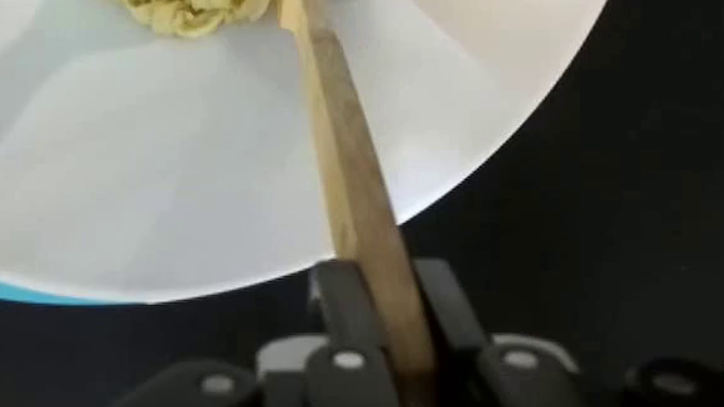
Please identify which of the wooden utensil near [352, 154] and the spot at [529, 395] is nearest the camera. spot at [529, 395]
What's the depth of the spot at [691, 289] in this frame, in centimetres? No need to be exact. 61
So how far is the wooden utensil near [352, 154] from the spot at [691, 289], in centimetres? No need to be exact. 46
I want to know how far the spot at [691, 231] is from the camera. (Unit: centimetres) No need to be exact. 58
